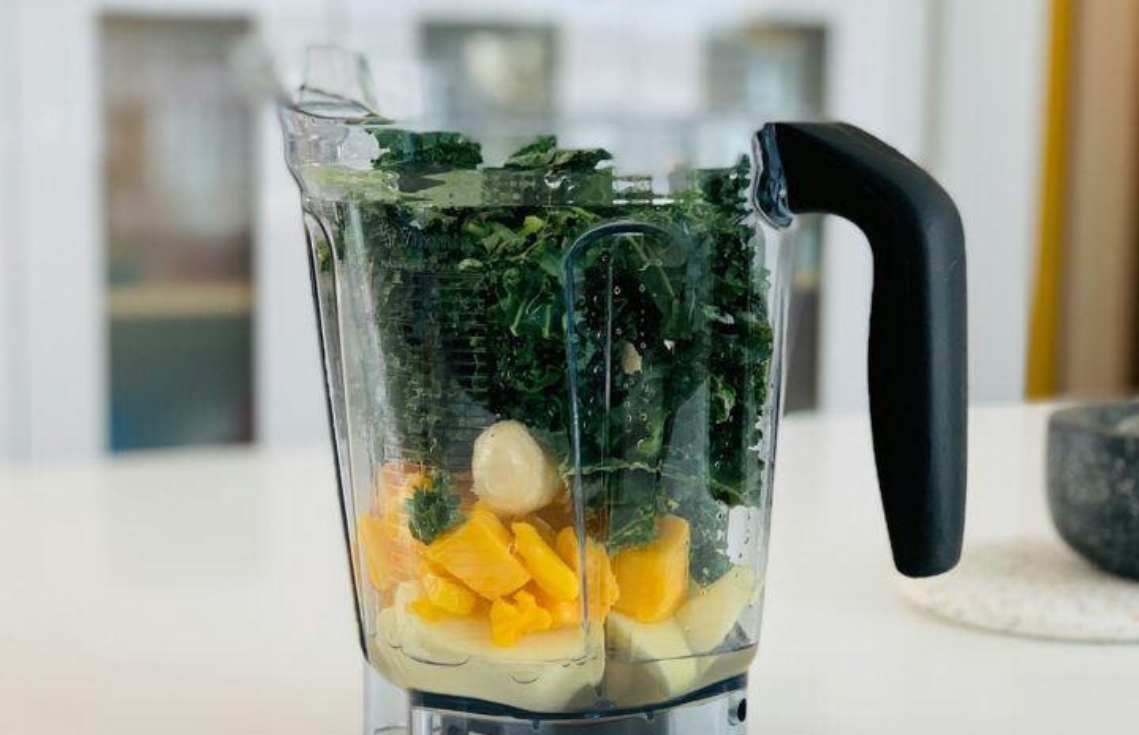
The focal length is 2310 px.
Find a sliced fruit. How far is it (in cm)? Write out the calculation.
Pixel: (486, 661)
Edges: (374, 640), (600, 678)
Size in pixels = √((600 − 374)² + (678 − 640)²) = 229 px
True size ≈ 7.8 cm
Distance from the camera = focal length × true size / size in pixels = 2310 × 7.8 / 229 = 78.7 cm
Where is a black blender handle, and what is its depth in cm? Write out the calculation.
Pixel: (894, 320)
Edges: (843, 127), (954, 563)
Size in pixels = √((954 − 843)² + (563 − 127)²) = 450 px
True size ≈ 15.2 cm
Distance from the camera = focal length × true size / size in pixels = 2310 × 15.2 / 450 = 78.0 cm
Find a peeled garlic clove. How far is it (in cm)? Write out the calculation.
Pixel: (513, 470)
Edges: (486, 429), (538, 508)
Size in pixels = √((538 − 486)² + (508 − 429)²) = 95 px
True size ≈ 3.2 cm
Distance from the camera = focal length × true size / size in pixels = 2310 × 3.2 / 95 = 77.8 cm
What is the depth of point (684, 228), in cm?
77.7
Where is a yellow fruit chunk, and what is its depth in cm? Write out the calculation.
Pixel: (389, 528)
Edges: (383, 591), (397, 462)
Size in pixels = √((397 − 383)² + (591 − 462)²) = 130 px
True size ≈ 4.6 cm
Distance from the camera = focal length × true size / size in pixels = 2310 × 4.6 / 130 = 81.7 cm
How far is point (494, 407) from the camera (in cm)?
77.5
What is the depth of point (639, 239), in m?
0.774
